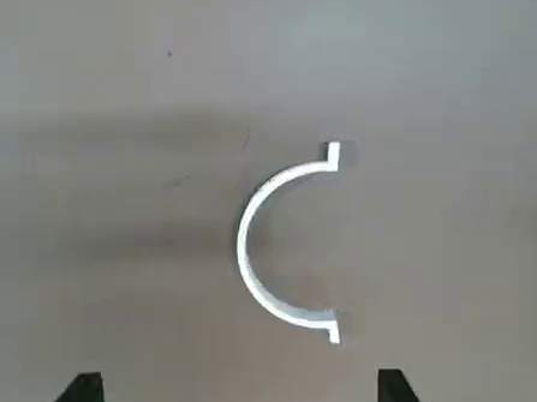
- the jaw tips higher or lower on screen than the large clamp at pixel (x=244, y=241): lower
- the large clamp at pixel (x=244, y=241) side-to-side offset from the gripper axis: left: 1.7 centimeters
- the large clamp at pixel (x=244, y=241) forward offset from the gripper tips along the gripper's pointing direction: 28.1 centimeters
